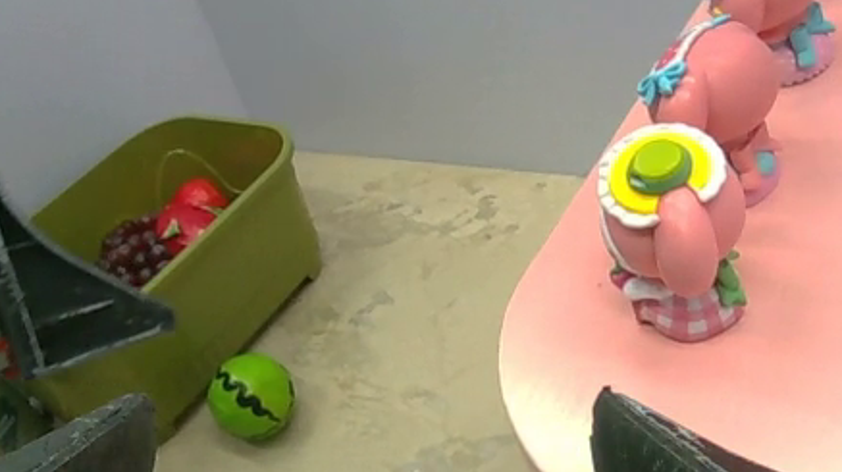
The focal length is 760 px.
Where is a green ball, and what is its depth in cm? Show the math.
Pixel: (251, 397)
Endpoints: (214, 377), (290, 415)
Size in the image = sqrt((290 - 214)**2 + (415 - 377)**2) = 85 px
Physical size ~ 7.9 cm
Distance from the camera = focal length * physical size / size in the image = 760 * 7.9 / 85 = 70.6 cm
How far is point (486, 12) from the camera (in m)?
0.813
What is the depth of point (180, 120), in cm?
94.0
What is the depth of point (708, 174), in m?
0.195
